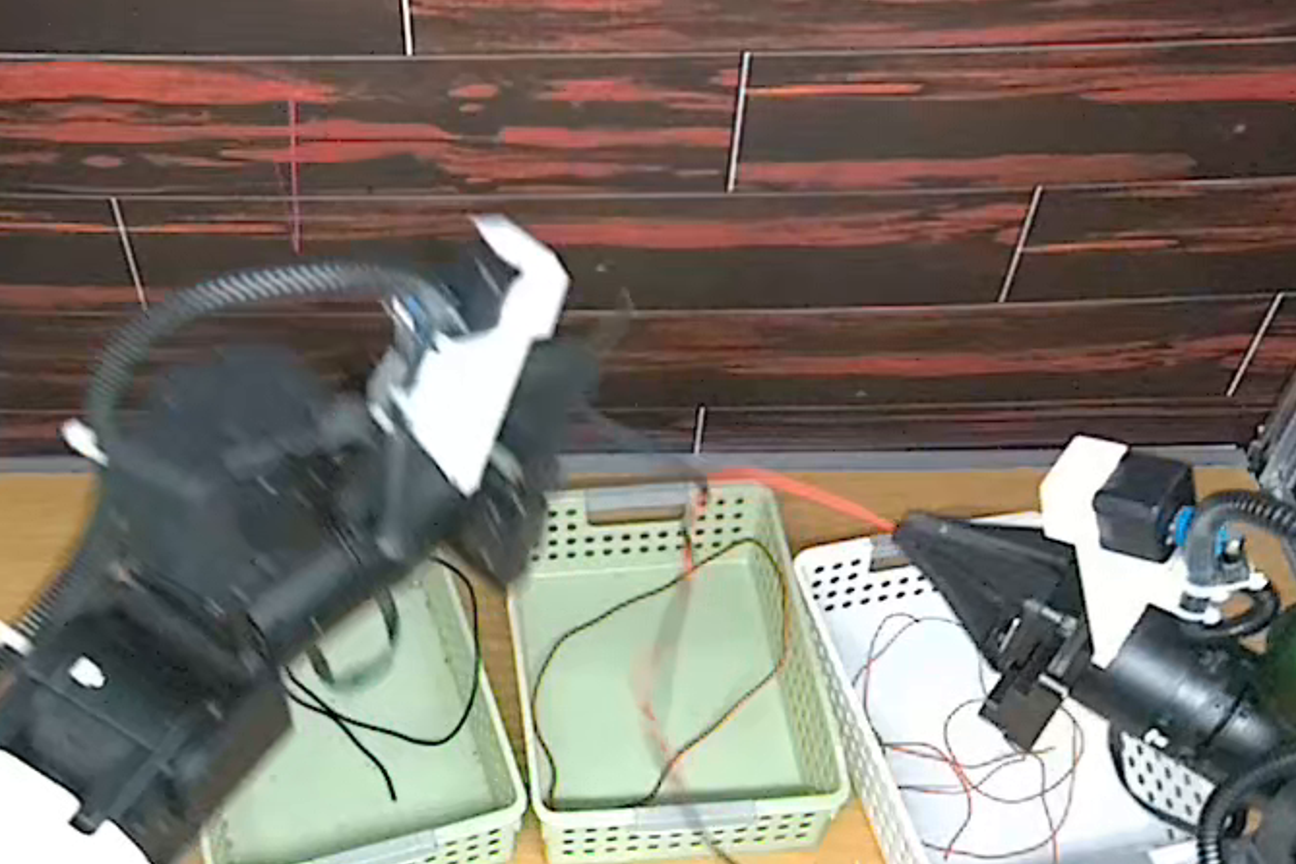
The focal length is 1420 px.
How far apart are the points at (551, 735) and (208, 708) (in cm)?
58.7
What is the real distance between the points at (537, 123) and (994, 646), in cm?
53.2
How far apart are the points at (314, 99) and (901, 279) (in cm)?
45.6
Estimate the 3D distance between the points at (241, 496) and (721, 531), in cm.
72.1
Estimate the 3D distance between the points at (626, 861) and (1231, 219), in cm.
66.6
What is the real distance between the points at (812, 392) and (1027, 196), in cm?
24.3
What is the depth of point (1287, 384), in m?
1.190
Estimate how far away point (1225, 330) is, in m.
1.160
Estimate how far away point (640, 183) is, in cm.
101.6
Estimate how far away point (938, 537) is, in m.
0.624
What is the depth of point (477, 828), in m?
0.927
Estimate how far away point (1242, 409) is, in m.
1.216
